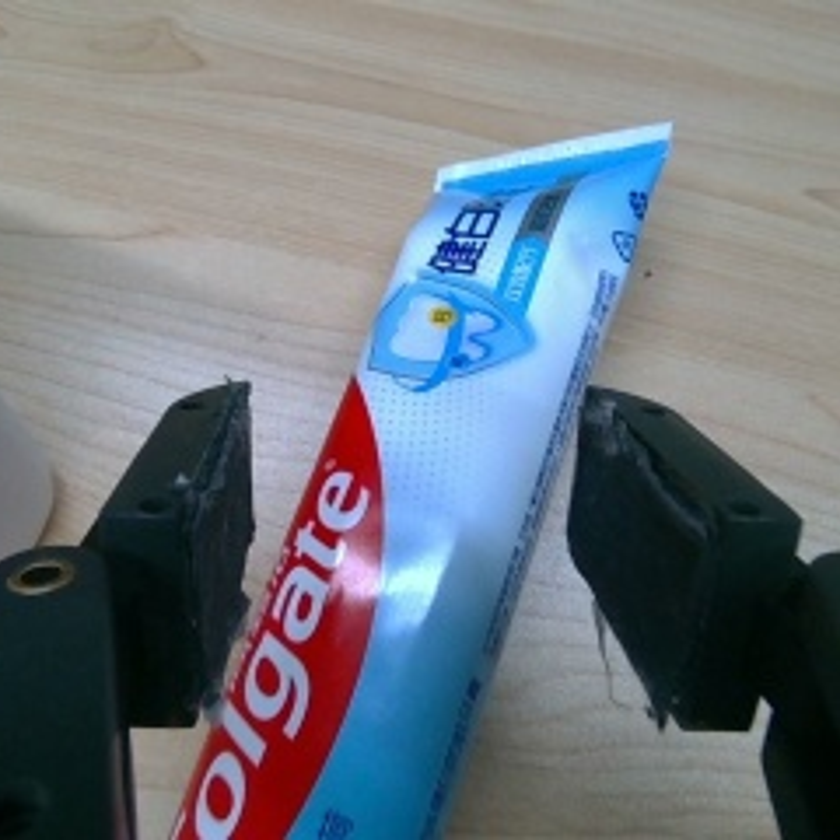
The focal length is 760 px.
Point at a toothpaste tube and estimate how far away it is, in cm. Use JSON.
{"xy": [330, 761], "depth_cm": 10.7}
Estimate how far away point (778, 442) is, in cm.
16.5
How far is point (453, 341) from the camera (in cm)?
14.6
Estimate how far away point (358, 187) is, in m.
0.203
